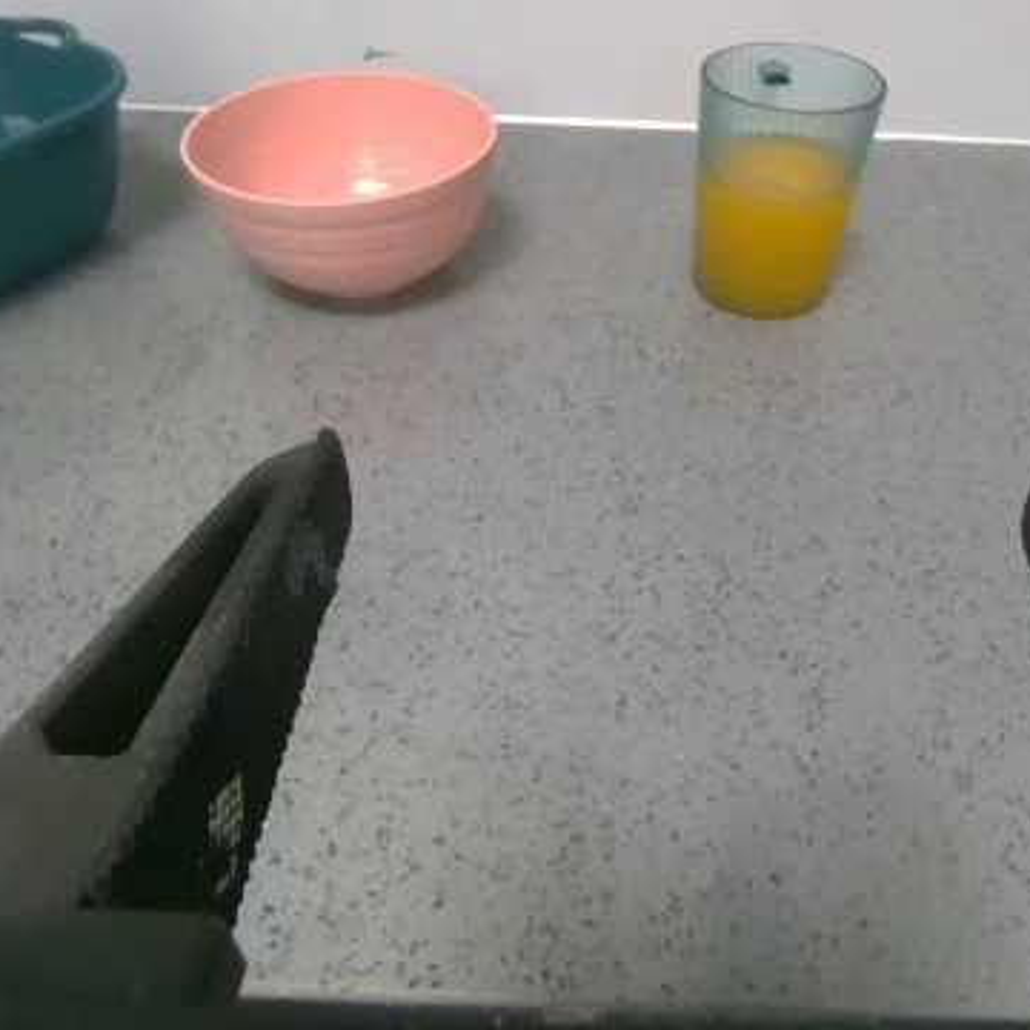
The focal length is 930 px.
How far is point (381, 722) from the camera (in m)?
0.30
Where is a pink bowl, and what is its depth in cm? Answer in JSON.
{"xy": [339, 158], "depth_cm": 50.9}
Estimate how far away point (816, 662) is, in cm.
32.2
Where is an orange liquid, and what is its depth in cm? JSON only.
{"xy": [776, 190], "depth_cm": 41.8}
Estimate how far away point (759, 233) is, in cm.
43.5
